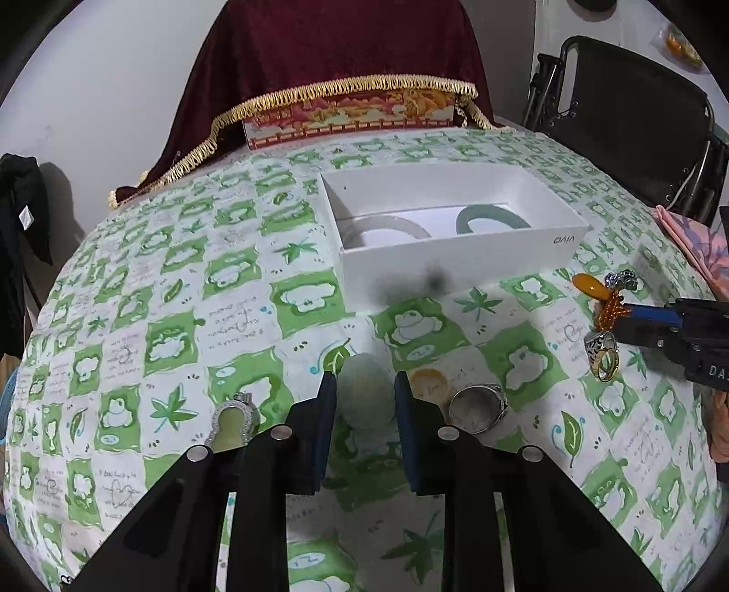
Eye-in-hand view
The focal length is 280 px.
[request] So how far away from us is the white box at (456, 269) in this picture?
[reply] About 15.3cm.
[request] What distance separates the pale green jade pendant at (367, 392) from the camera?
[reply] About 11.9cm.
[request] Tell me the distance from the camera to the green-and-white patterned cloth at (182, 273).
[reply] About 18.3cm.
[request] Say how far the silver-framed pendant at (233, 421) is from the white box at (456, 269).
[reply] About 14.3cm.
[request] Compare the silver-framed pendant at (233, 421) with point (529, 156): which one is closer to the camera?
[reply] The silver-framed pendant at (233, 421).
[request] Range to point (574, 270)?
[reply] About 18.4cm.
